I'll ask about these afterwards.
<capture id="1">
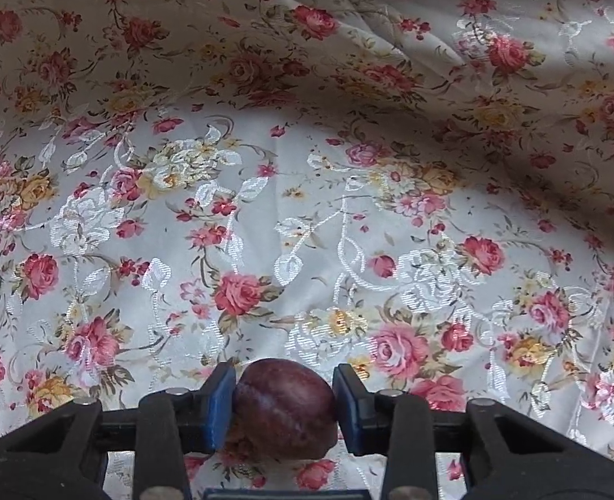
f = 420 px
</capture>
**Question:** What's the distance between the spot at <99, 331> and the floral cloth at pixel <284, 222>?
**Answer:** They're about 107mm apart.

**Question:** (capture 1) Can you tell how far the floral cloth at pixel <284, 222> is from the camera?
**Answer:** I'd say 217mm.

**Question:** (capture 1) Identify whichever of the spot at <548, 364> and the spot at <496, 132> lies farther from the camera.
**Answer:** My answer is the spot at <496, 132>.

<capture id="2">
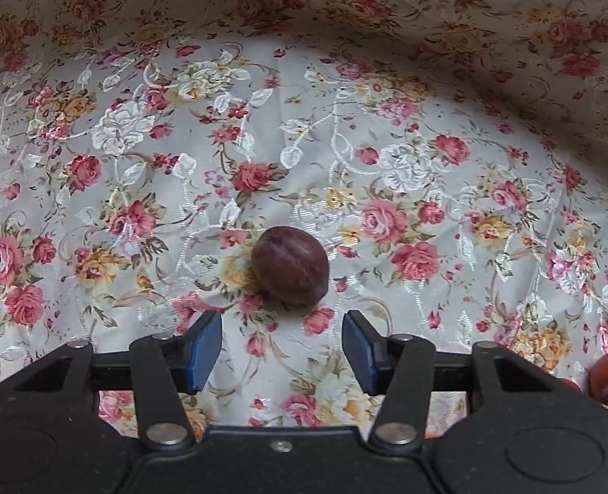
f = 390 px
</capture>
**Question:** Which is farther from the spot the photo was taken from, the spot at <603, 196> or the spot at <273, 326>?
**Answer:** The spot at <603, 196> is more distant.

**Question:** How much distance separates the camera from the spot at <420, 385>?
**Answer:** Around 78mm.

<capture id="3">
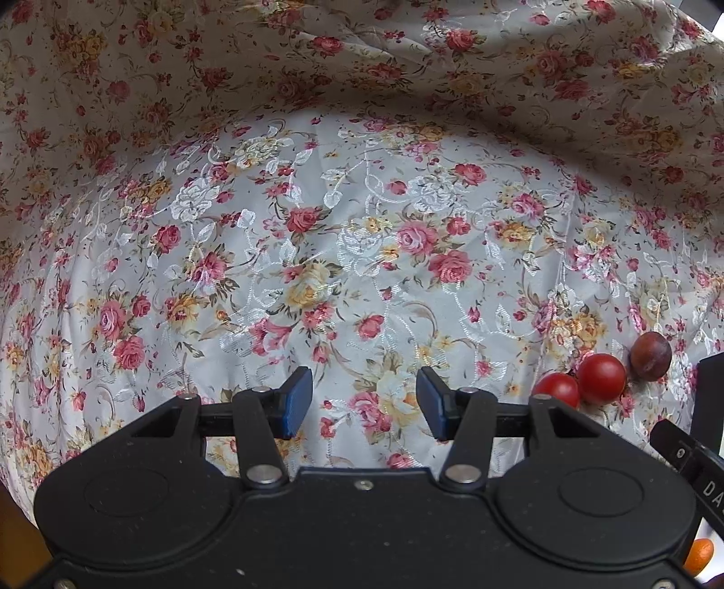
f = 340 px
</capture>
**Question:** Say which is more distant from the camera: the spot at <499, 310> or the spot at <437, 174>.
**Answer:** I'd go with the spot at <437, 174>.

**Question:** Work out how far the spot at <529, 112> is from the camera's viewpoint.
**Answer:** The camera is 247mm from the spot at <529, 112>.

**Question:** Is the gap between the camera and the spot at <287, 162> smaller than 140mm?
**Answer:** nope

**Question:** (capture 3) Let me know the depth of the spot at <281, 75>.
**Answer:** Its depth is about 265mm.

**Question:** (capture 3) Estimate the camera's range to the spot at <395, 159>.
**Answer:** It's roughly 248mm from the lens.

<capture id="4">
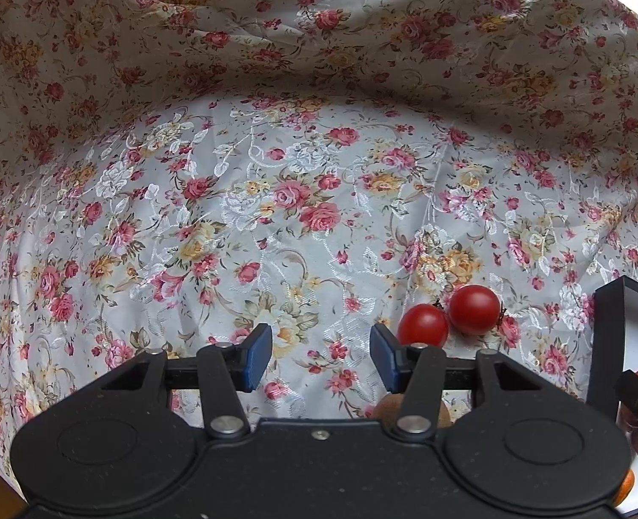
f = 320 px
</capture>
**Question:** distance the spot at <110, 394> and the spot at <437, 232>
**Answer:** Close to 228mm.

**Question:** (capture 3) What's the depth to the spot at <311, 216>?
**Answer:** That's 230mm.

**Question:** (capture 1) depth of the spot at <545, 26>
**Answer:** Its depth is about 183mm.

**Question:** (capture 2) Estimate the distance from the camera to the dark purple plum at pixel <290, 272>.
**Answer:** I'd estimate 179mm.

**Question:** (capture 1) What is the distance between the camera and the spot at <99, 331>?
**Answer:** It's 175mm away.

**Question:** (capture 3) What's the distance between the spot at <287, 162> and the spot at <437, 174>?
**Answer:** The distance is about 118mm.

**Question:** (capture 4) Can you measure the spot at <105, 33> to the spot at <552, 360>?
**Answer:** About 528mm, straight-line.

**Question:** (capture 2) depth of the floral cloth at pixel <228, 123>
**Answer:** 233mm, roughly.

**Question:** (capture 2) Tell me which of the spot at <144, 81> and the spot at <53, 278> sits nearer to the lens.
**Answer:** The spot at <53, 278> is in front.

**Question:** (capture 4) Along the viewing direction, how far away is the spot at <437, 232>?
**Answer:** I'd estimate 231mm.

